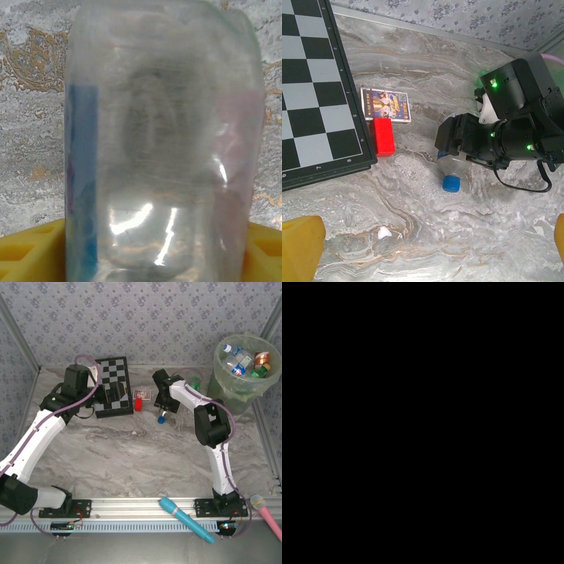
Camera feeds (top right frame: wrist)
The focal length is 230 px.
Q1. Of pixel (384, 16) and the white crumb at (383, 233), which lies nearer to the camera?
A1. white crumb at (383, 233)

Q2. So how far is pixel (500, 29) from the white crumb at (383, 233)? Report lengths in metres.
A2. 0.620

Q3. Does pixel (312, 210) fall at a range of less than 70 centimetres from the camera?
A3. Yep

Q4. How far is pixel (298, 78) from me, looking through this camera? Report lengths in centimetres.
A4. 33.4

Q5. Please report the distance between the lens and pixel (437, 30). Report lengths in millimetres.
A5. 587

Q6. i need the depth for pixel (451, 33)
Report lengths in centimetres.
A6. 60.6

